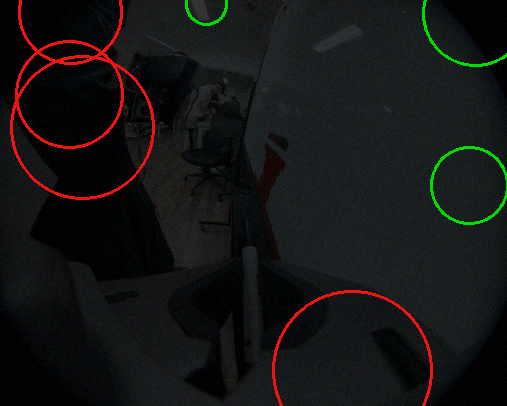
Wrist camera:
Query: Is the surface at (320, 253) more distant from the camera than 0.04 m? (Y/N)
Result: Y
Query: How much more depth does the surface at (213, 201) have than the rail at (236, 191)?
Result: It's 1.2 m deeper.
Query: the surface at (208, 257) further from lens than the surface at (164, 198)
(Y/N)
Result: N
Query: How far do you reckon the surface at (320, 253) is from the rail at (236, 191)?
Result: Somewhere around 0.2 m.
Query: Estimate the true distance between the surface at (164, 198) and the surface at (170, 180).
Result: approx 0.4 m
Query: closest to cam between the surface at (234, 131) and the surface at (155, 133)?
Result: The surface at (234, 131) is in front.
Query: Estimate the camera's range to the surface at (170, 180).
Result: Looks like 1.4 m.
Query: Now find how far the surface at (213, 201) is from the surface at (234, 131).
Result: About 1.0 m.
